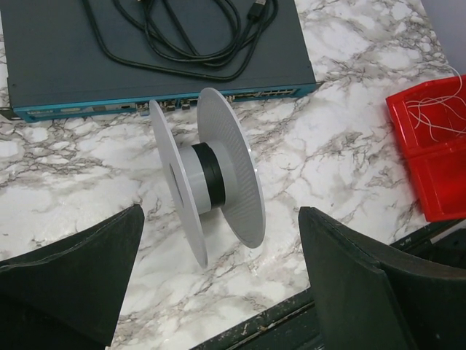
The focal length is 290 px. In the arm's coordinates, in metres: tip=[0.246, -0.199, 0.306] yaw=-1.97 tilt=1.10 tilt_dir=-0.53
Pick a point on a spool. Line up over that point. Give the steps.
Spool: pixel (211, 174)
Where the gripper would land: (196, 225)
Gap right in the picture ≈ 0.020 m
Gap up in the picture ≈ 0.056 m
Picture right, in the arm's axes = (cos(yaw), sin(yaw)) = (cos(-1.97), sin(-1.97)) = (-0.389, -0.921)
Picture up, in the arm's axes = (-sin(yaw), cos(yaw)) = (0.921, -0.389)
Move = gap right × picture right + gap up × picture up = 0.020 × (-0.389, -0.921) + 0.056 × (0.921, -0.389) = (0.044, -0.040) m
Goal = tip + move = (0.246, -0.199) + (0.044, -0.040) = (0.290, -0.239) m
Length of the move = √(0.044² + (-0.040)²) = 0.059 m
Lined up already (within 0.02 m)? 0.059 ≥ 0.02, so no
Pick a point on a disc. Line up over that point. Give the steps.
Disc: pixel (219, 125)
Where the gripper would land: (196, 225)
Gap right in the picture ≈ 0.025 m
Gap up in the picture ≈ 0.109 m
Picture right, in the arm's axes = (cos(yaw), sin(yaw)) = (cos(-1.97), sin(-1.97)) = (-0.389, -0.921)
Picture up, in the arm's axes = (-sin(yaw), cos(yaw)) = (0.921, -0.389)
Move = gap right × picture right + gap up × picture up = 0.025 × (-0.389, -0.921) + 0.109 × (0.921, -0.389) = (0.091, -0.065) m
Goal = tip + move = (0.246, -0.199) + (0.091, -0.065) = (0.337, -0.264) m
Length of the move = √(0.091² + (-0.065)²) = 0.112 m
Lined up already (within 0.02 m)? 0.112 ≥ 0.02, so no
